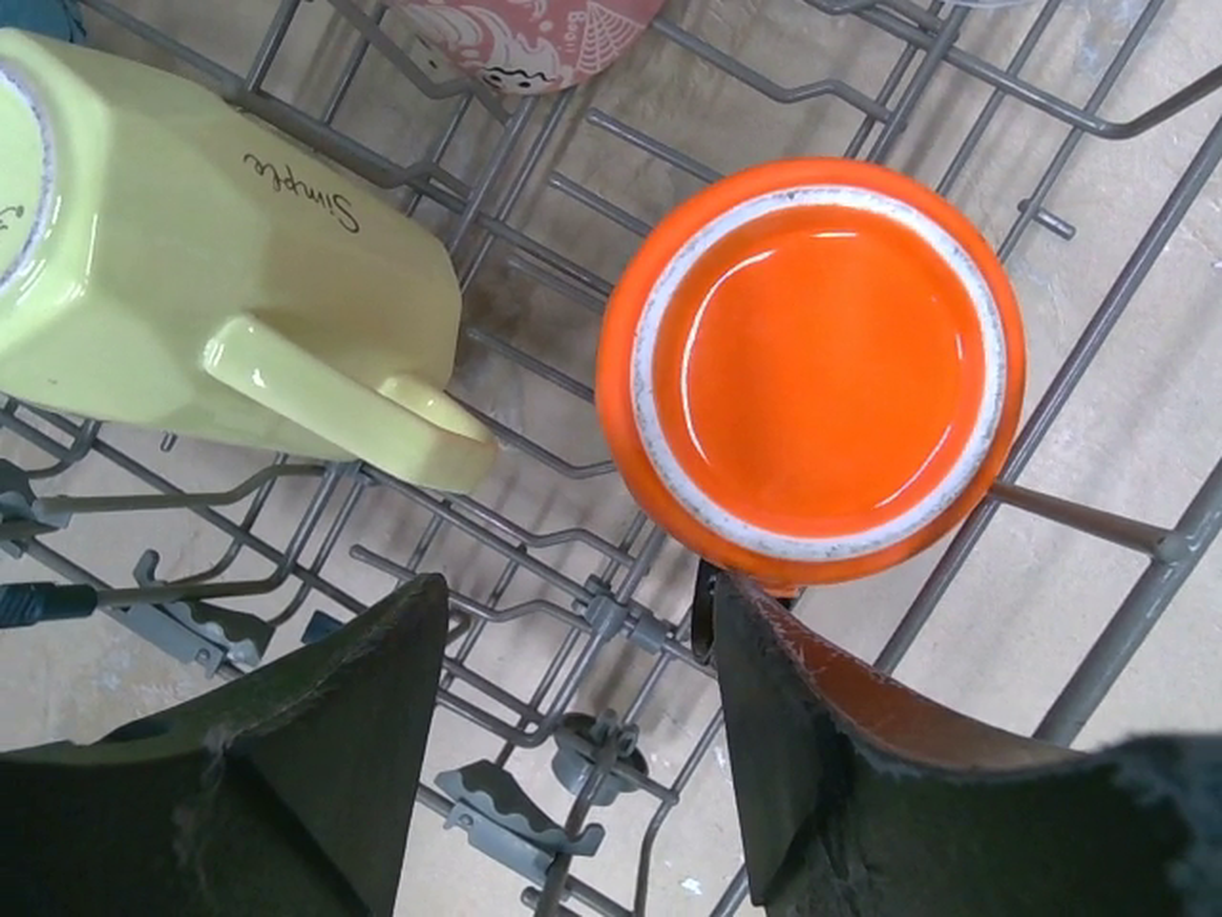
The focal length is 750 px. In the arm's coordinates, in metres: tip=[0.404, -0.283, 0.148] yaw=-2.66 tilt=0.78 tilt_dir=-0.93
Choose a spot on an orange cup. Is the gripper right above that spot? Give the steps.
Orange cup: at (812, 363)
Spot straight below the gripper: (641, 517)
Offset right in the image: about 0.044 m
Offset up in the image: about 0.045 m
Image right, in the arm's axes = (cos(yaw), sin(yaw)) = (cos(-2.66), sin(-2.66)) = (-0.886, -0.463)
Image up, in the arm's axes = (-sin(yaw), cos(yaw)) = (0.463, -0.886)
Move = offset right * image right + offset up * image up = 0.044 * (-0.886, -0.463) + 0.045 * (0.463, -0.886) = (-0.018, -0.060) m
Target = tip + move = (0.404, -0.283) + (-0.018, -0.060) = (0.386, -0.343) m
Distance to move = sqrt((-0.018)^2 + (-0.060)^2) = 0.063 m
Lined up (within 0.02 m)? 0.063 >= 0.02, so no
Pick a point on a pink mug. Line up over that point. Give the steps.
Pink mug: at (524, 46)
Spot straight below the gripper: (641, 517)
Offset right in the image: about -0.026 m
Offset up in the image: about 0.133 m
Image right, in the arm's axes = (cos(yaw), sin(yaw)) = (cos(-2.66), sin(-2.66)) = (-0.886, -0.463)
Image up, in the arm's axes = (-sin(yaw), cos(yaw)) = (0.463, -0.886)
Move = offset right * image right + offset up * image up = -0.026 * (-0.886, -0.463) + 0.133 * (0.463, -0.886) = (0.085, -0.106) m
Target = tip + move = (0.404, -0.283) + (0.085, -0.106) = (0.489, -0.389) m
Distance to move = sqrt(0.085^2 + (-0.106)^2) = 0.136 m
Lined up before the move (within 0.02 m)? 0.136 >= 0.02, so no
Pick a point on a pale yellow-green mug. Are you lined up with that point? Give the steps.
Pale yellow-green mug: at (201, 285)
Spot straight below the gripper: (641, 517)
Offset right in the image: about -0.073 m
Offset up in the image: about 0.059 m
Image right, in the arm's axes = (cos(yaw), sin(yaw)) = (cos(-2.66), sin(-2.66)) = (-0.886, -0.463)
Image up, in the arm's axes = (-sin(yaw), cos(yaw)) = (0.463, -0.886)
Move = offset right * image right + offset up * image up = -0.073 * (-0.886, -0.463) + 0.059 * (0.463, -0.886) = (0.092, -0.018) m
Target = tip + move = (0.404, -0.283) + (0.092, -0.018) = (0.496, -0.301) m
Distance to move = sqrt(0.092^2 + (-0.018)^2) = 0.094 m
Lined up (within 0.02 m)? 0.094 >= 0.02, so no
